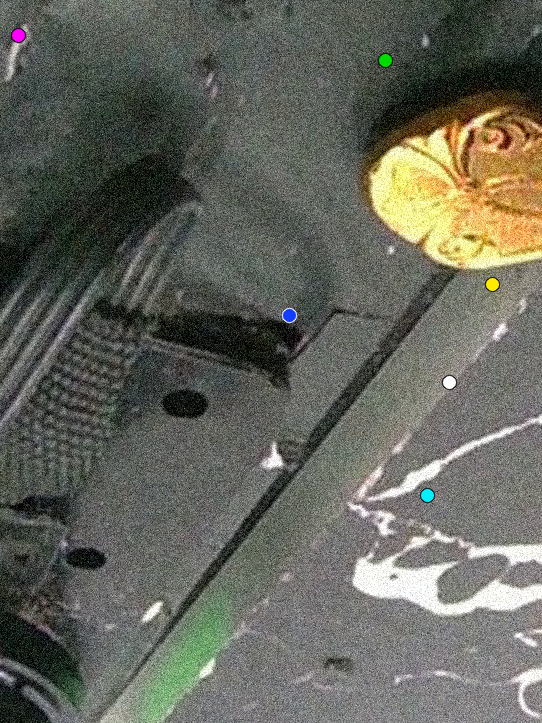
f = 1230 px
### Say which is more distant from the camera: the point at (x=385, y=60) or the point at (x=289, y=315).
point at (x=289, y=315)

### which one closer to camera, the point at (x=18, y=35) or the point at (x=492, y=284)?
point at (x=18, y=35)

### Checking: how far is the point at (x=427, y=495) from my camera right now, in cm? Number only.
19.9

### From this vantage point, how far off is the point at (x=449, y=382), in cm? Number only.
17.8

